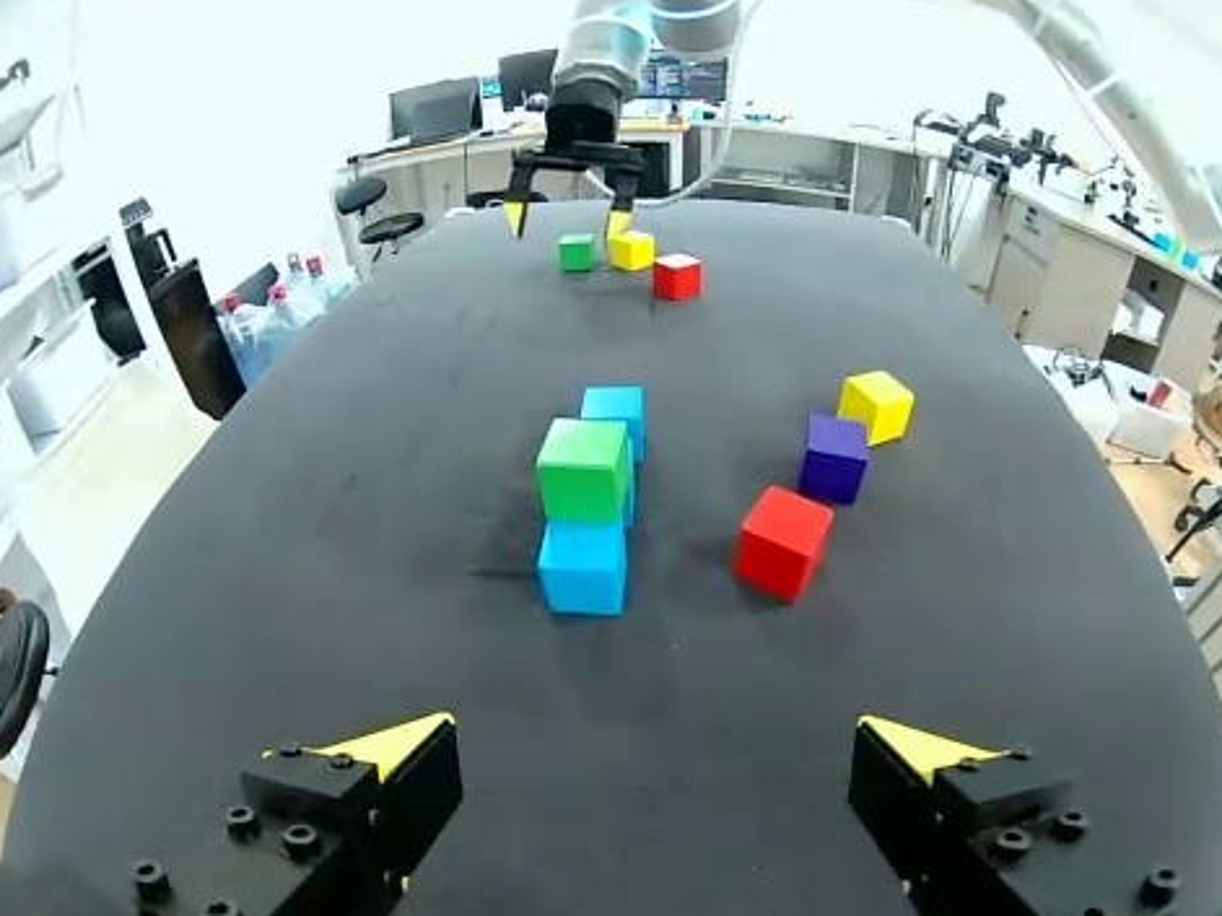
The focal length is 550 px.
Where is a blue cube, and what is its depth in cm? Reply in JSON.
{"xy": [585, 554], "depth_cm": 20.5}
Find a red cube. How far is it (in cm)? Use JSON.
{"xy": [787, 528], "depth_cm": 21.4}
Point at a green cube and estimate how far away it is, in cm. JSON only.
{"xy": [585, 463], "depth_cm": 19.7}
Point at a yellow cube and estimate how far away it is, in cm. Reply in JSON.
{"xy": [878, 403], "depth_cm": 27.5}
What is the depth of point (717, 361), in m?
0.359
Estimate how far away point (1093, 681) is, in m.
0.186
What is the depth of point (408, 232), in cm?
202.7
